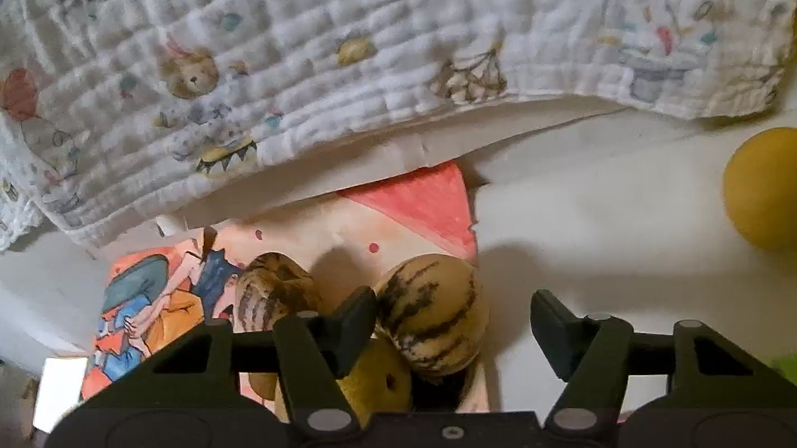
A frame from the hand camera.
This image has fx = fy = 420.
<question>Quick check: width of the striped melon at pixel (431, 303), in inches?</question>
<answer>1.7 inches.</answer>
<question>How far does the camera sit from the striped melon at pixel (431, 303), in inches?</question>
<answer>6.2 inches.</answer>
